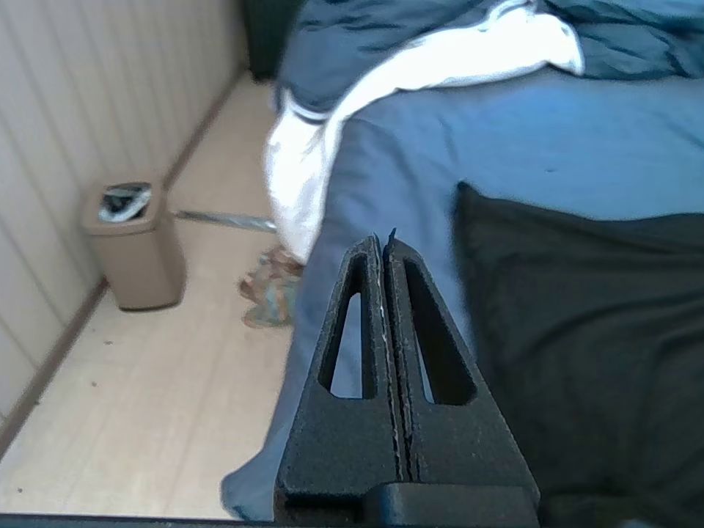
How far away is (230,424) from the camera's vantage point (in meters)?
1.026

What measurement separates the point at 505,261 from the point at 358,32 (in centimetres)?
55.0

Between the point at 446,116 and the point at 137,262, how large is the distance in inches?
30.92

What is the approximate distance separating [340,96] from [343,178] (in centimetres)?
24.6

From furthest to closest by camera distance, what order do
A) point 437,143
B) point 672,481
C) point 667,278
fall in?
point 437,143
point 667,278
point 672,481

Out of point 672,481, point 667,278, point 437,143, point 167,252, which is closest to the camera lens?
point 672,481

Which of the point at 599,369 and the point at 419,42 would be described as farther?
the point at 419,42

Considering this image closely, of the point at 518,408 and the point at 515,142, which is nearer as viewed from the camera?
the point at 518,408

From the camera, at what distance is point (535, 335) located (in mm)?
480

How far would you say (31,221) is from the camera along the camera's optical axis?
39.50 inches

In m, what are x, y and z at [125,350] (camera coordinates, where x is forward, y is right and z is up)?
(1.151, -0.561, -0.213)

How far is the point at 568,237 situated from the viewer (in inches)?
23.46

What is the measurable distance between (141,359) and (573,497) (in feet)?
3.345

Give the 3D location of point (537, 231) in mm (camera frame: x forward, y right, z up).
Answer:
(599, 228, 40)

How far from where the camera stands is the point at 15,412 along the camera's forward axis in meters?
1.002

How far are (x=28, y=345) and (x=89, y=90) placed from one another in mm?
612

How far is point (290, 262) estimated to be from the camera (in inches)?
47.79

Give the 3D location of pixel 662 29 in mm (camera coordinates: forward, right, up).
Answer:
(961, 612, 463)

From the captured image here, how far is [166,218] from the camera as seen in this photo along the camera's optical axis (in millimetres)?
1144

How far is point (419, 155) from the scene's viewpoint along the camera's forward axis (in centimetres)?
72.8

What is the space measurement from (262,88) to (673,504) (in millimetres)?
2101

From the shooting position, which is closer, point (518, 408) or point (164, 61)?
point (518, 408)

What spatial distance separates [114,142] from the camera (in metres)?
1.253
